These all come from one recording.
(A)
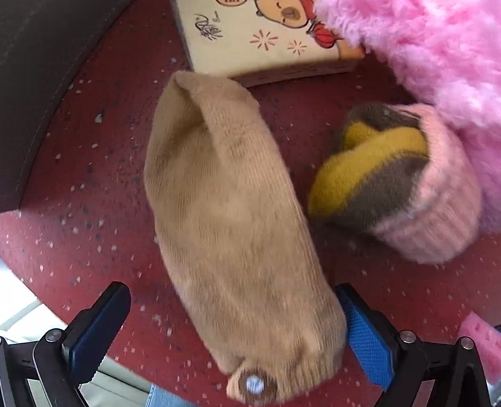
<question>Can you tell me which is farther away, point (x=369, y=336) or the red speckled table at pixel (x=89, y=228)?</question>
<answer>red speckled table at pixel (x=89, y=228)</answer>
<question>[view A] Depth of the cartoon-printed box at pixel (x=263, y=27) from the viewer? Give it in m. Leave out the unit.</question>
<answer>0.076</answer>
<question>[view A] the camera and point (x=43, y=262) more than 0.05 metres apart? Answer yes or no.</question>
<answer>Yes</answer>
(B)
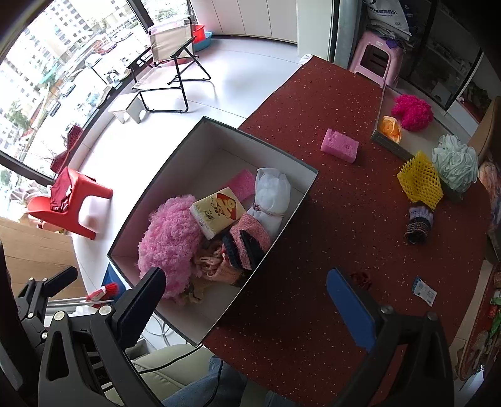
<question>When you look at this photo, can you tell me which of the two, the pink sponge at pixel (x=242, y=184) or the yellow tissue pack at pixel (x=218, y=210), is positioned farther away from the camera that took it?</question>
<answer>pink sponge</answer>
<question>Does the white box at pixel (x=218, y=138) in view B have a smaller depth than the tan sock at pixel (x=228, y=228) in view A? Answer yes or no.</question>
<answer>No</answer>
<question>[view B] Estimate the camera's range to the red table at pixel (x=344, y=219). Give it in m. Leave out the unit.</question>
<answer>0.301</answer>
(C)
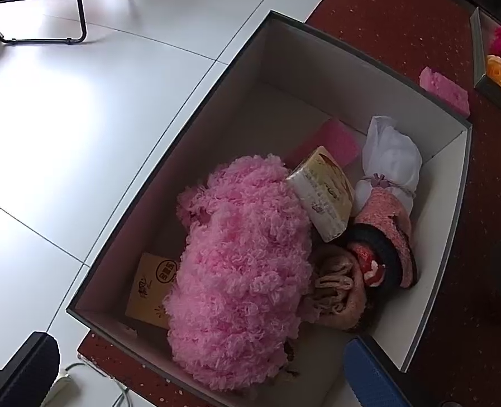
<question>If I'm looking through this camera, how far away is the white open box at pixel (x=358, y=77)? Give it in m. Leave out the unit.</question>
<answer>0.284</answer>
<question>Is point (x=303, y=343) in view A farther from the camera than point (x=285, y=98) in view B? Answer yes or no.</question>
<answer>No</answer>
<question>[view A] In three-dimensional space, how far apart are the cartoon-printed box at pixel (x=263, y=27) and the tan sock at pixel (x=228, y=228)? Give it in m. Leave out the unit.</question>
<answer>0.079</answer>
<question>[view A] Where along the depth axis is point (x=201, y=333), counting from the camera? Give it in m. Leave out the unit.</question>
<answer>0.101</answer>
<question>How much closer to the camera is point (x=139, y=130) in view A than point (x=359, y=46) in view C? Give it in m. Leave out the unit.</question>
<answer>0.297</answer>
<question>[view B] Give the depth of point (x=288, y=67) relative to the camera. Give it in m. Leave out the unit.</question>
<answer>1.115</answer>
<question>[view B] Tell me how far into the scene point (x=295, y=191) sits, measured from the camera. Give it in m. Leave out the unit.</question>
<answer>0.323</answer>
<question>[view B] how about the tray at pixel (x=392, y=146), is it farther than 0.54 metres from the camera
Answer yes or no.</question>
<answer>No</answer>
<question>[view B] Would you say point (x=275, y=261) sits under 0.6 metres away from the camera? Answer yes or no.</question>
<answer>Yes</answer>
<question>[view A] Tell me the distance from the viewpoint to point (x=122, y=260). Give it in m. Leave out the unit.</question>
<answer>0.104</answer>
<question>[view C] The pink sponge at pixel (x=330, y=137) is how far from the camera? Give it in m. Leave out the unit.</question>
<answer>0.316</answer>
